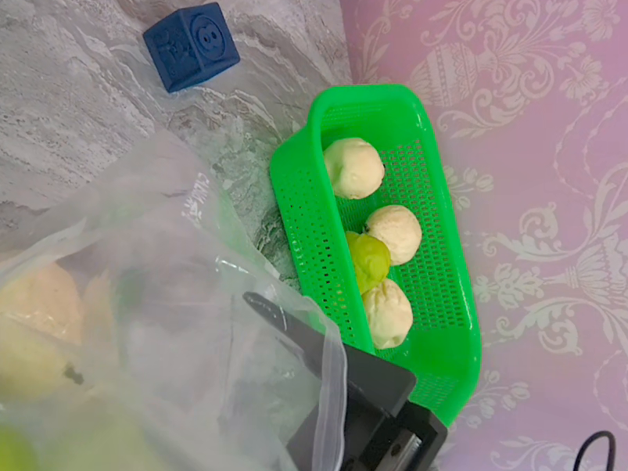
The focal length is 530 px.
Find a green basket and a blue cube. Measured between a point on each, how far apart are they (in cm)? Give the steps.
Green basket: pixel (400, 142), depth ≈ 70.5 cm
Blue cube: pixel (191, 44), depth ≈ 45.3 cm
Gap across the image ≈ 22.4 cm
Depth gap = 70.5 − 45.3 = 25.2 cm
Total distance = √(gap across the image² + depth gap²) = √(22.4² + 25.2²) = 33.7 cm
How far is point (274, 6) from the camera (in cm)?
63.5
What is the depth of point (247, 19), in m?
0.594
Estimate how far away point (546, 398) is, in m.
0.683
